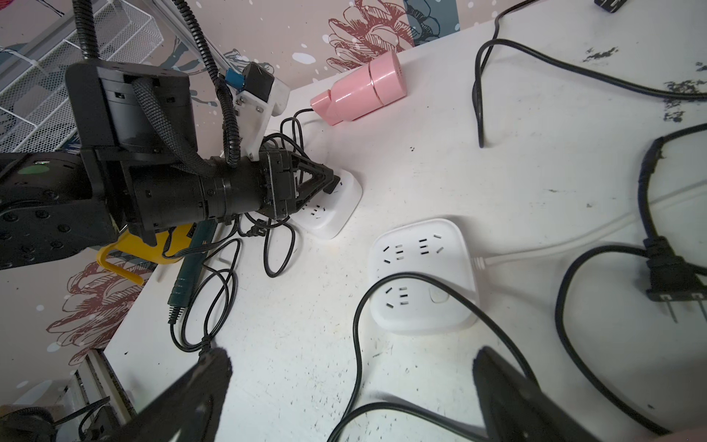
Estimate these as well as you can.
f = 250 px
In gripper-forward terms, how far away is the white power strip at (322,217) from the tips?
239 mm
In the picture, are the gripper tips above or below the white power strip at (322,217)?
below
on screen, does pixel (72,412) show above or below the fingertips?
below
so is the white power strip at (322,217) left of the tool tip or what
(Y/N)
Y
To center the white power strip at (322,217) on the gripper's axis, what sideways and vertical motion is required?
left by 41 mm, then down by 61 mm
